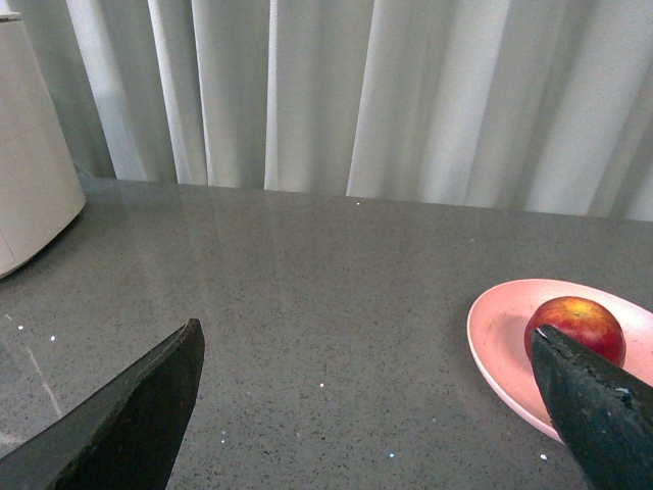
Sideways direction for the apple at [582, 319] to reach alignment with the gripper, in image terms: left.
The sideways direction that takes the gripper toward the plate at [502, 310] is right.
